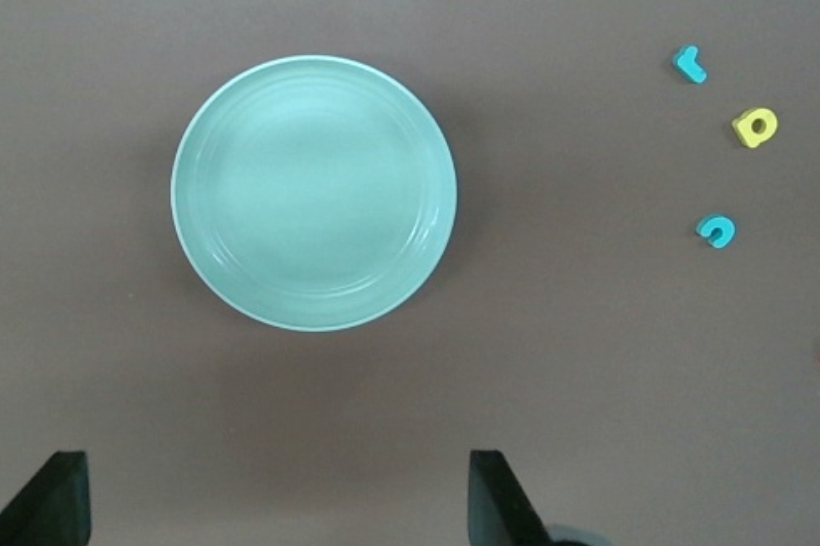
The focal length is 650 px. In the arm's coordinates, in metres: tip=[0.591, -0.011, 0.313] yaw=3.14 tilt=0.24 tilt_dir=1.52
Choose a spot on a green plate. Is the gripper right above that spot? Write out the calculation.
Green plate: at (313, 186)
Spot straight below the gripper: (311, 167)
Error right in the picture ≈ 0.002 m
Error up in the picture ≈ -0.014 m
Picture right, in the arm's axes = (cos(yaw), sin(yaw)) = (cos(3.14), sin(3.14)) = (-1.000, 0.002)
Picture up, in the arm's axes = (-sin(yaw), cos(yaw)) = (-0.002, -1.000)
Move = error right × picture right + error up × picture up = 0.002 × (-1.000, 0.002) + (-0.014) × (-0.002, -1.000) = (-0.002, 0.014) m
Target = tip + move = (0.591, -0.011) + (-0.002, 0.014) = (0.589, 0.003) m
Distance to move = √((-0.002)² + 0.014²) = 0.014 m
Lined up (within 0.02 m)? 0.014 < 0.02, so yes
